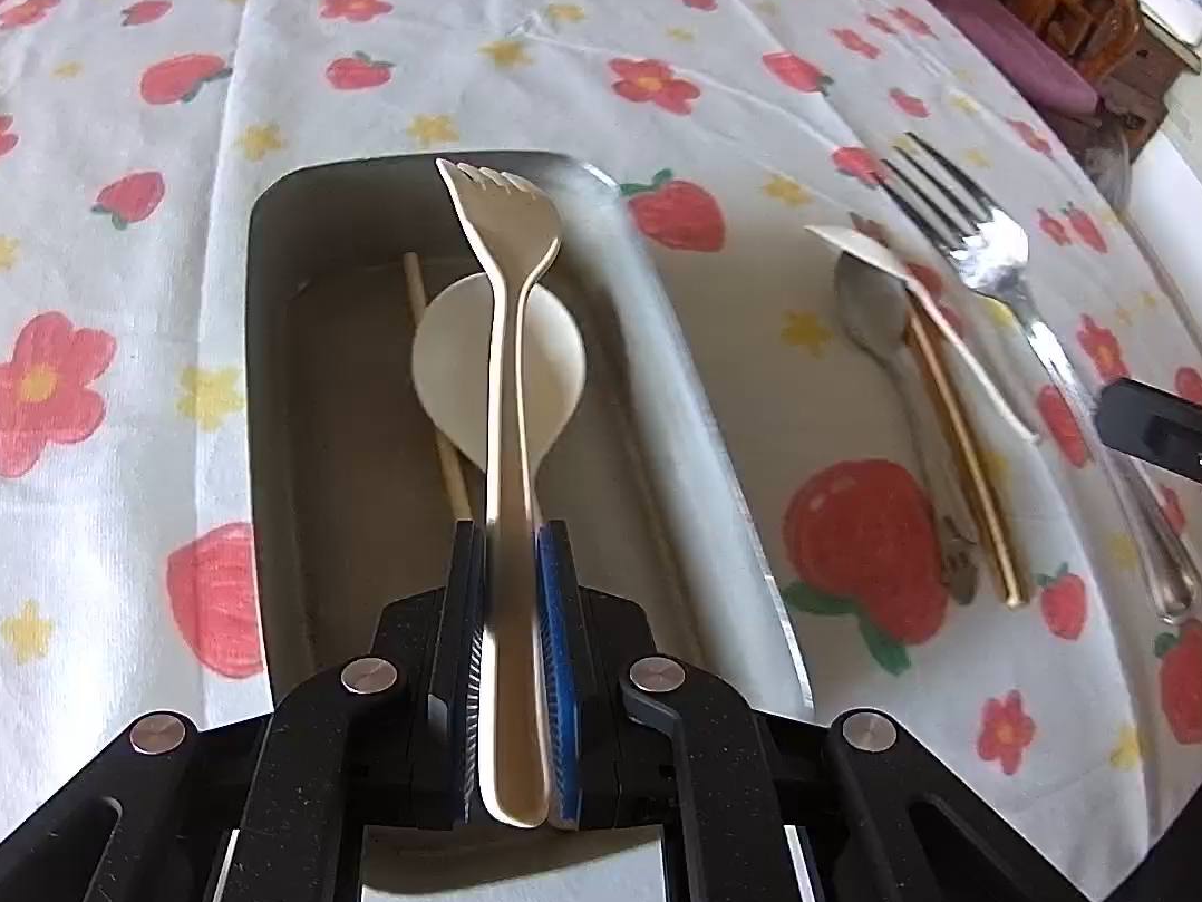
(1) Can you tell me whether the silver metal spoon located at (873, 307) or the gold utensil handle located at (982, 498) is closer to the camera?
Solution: The gold utensil handle, I think.
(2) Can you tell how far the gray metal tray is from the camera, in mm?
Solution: 207 mm.
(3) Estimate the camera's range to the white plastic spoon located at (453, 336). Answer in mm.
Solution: Depth: 212 mm.
